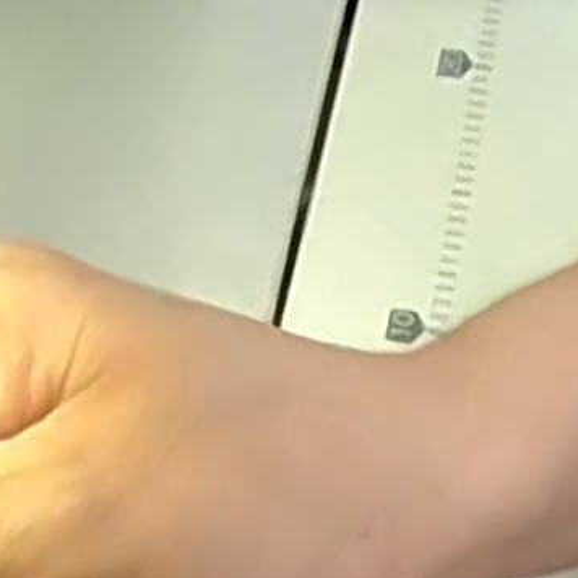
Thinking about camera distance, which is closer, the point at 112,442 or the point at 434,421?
the point at 112,442

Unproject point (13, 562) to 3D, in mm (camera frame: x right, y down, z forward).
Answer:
(-37, 37, 183)

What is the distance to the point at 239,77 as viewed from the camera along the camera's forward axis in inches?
17.24

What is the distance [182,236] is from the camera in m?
0.418

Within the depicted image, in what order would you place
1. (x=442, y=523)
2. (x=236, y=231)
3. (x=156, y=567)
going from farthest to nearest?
(x=236, y=231) > (x=442, y=523) > (x=156, y=567)

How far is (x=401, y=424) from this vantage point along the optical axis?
20.9cm

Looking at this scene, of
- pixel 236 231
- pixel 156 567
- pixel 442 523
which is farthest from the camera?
pixel 236 231

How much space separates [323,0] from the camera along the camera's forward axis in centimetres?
45.4

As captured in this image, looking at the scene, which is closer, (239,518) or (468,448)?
(239,518)

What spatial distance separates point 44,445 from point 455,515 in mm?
66

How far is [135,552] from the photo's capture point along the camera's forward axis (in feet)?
0.604

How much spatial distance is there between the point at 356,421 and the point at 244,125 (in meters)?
0.242

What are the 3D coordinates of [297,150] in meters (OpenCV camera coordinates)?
(0.003, -0.046, 0.433)

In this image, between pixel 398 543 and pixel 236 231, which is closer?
pixel 398 543

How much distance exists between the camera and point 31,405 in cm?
19.8

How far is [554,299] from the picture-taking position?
25.2 cm

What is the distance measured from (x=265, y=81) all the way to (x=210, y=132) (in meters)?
0.027

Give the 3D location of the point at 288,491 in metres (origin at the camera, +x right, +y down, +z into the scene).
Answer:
(0.000, 0.030, 0.194)

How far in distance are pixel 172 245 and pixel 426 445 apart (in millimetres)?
220

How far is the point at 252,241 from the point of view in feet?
1.381

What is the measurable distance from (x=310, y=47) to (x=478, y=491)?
0.862 feet

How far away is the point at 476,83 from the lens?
43.8 cm
